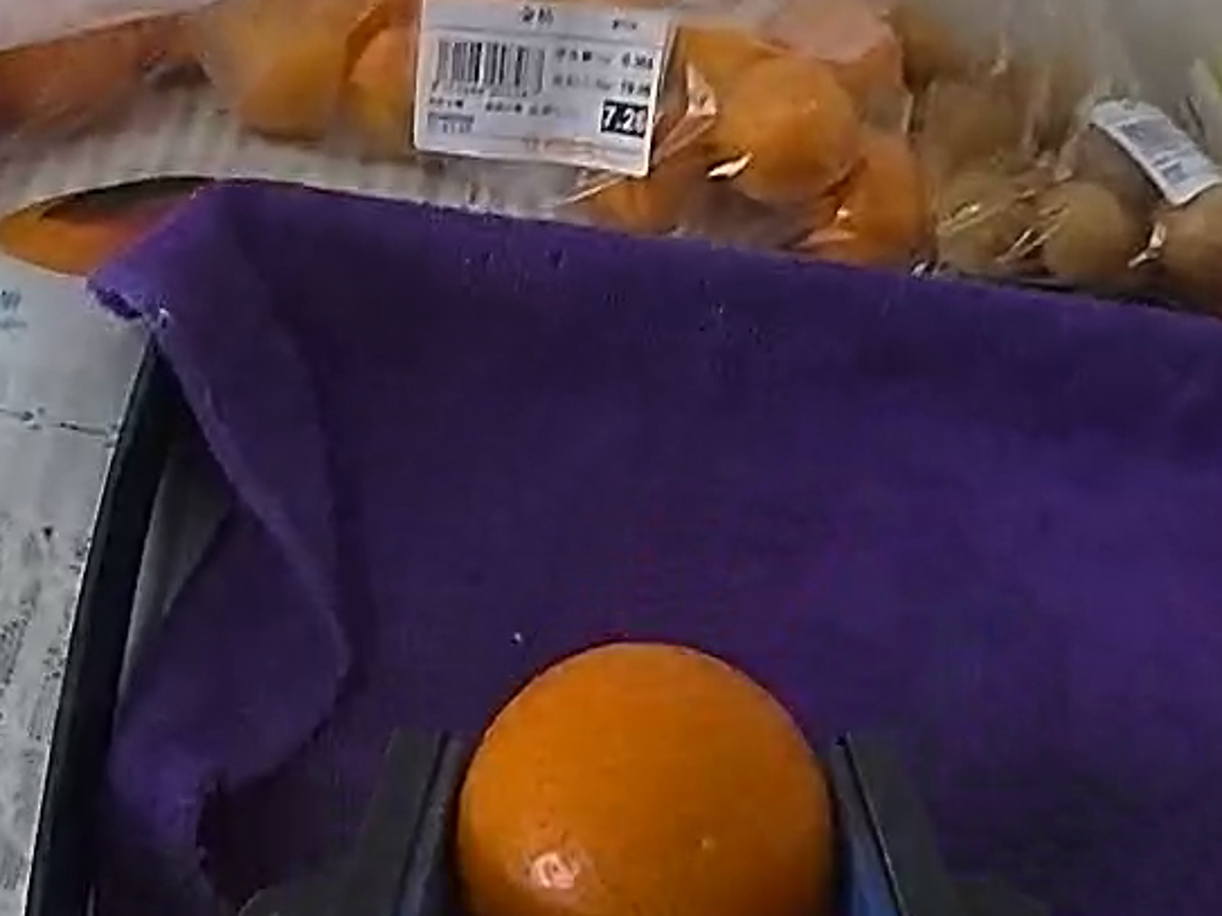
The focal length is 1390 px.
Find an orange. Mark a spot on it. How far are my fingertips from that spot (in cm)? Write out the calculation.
Where the fingertips would meet: pixel (640, 779), depth ≈ 13.1 cm
Orange: pixel (644, 849), depth ≈ 9.8 cm
Forward = object depth - fingertip depth = 9.8 - 13.1 = -3.3 cm
Right of the fingertips ≈ 0.0 cm
Down from the fingertips ≈ -0.3 cm
Distance = √(forward² + right² + down²) = √((-3.3)² + 0.0² + (-0.3)²) = 3.3 cm
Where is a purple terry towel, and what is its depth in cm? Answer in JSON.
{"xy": [982, 525], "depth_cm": 26.2}
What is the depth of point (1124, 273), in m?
0.319
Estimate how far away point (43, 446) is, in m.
0.224
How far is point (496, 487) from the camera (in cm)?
23.9
